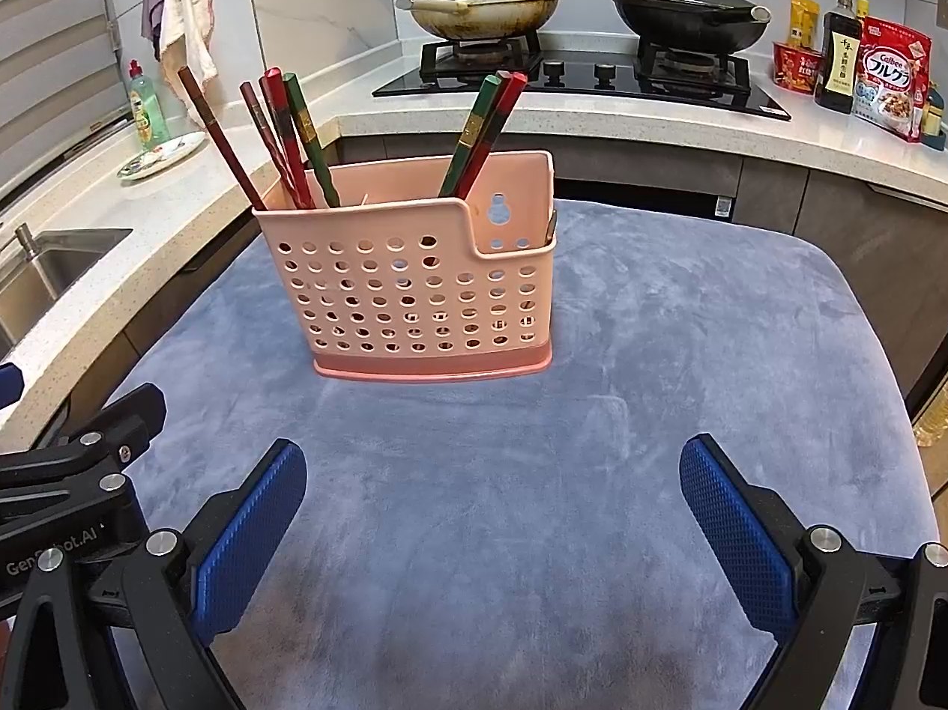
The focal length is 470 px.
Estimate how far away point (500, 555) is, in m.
0.237
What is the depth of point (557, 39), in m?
1.044
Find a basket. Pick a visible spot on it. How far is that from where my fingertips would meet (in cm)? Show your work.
Where the fingertips would meet: pixel (498, 442), depth: about 12.9 cm
Basket: pixel (405, 286), depth: about 28.6 cm
Forward = object depth - fingertip depth = 28.6 - 12.9 = 15.7 cm
Right of the fingertips: about -5.6 cm
Down from the fingertips: about -5.4 cm
Distance = sqrt(forward^2 + right^2 + down^2) = sqrt(15.7^2 + (-5.6)^2 + (-5.4)^2) = 17.5 cm
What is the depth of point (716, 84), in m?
0.732
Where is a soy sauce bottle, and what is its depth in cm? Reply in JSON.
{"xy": [842, 29], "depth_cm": 61.0}
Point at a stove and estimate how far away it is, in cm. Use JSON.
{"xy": [659, 73], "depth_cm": 79.0}
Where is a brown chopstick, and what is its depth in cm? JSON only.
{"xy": [184, 73], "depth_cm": 18.3}
